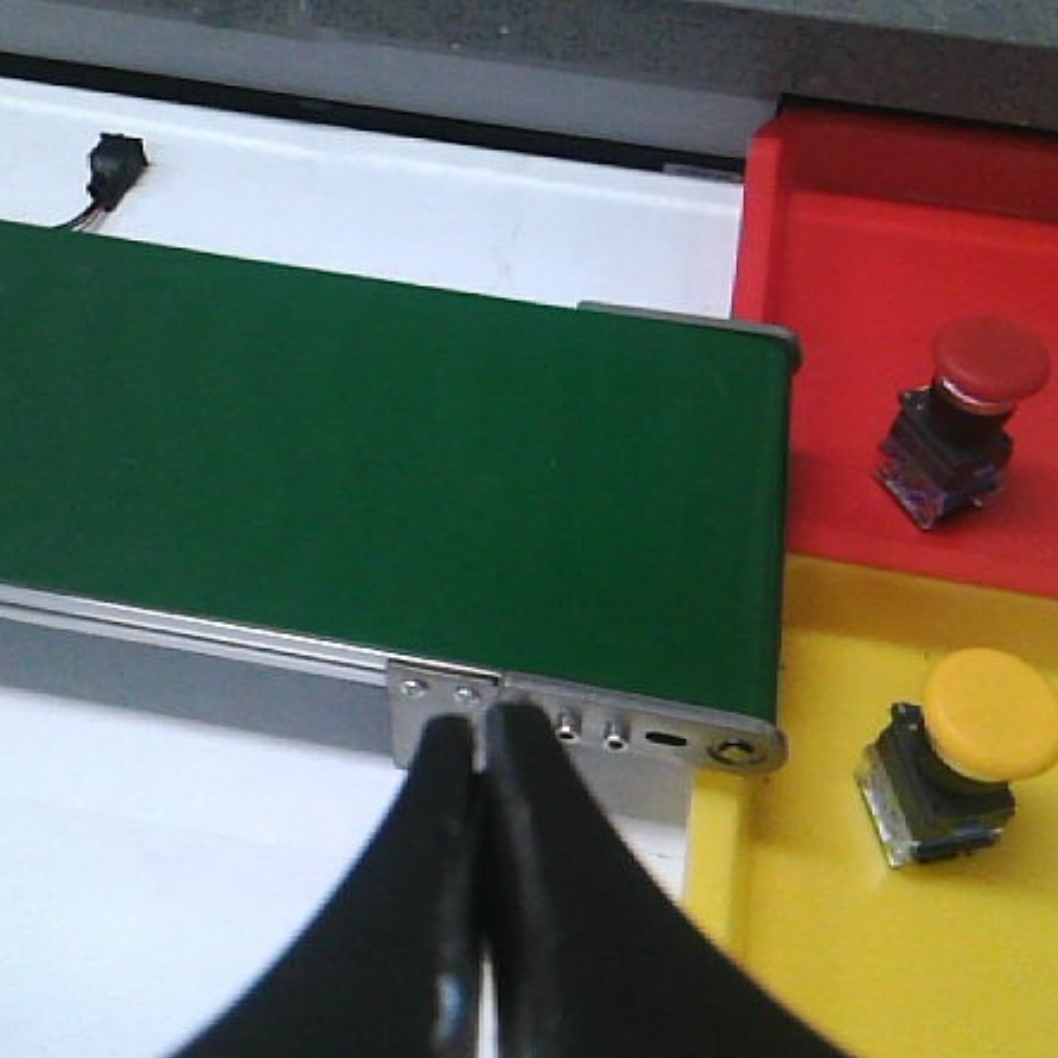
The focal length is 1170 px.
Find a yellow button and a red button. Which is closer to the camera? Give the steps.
Yellow button: pixel (997, 723), depth ≈ 31.6 cm
Red button: pixel (992, 356), depth ≈ 39.3 cm
Compare the depths: 31.6 < 39.3
Closer: yellow button
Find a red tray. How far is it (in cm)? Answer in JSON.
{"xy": [892, 225], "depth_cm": 54.8}
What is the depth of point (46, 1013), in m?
0.339
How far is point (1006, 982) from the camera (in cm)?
34.6
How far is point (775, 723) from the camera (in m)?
0.323
